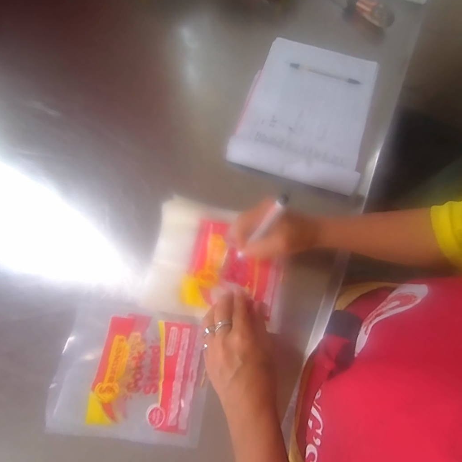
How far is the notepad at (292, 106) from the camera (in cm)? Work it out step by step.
Edge pixels: (228, 141), (360, 176)
True span ≈ 25.1 cm
Span in the image = sqrt((360 - 228)^2 + (176 - 141)^2) = 137 px
Focal length ≈ 270 px
Depth = focal length * true span / span in the image = 270 * 25.1 / 137 = 49.5 cm
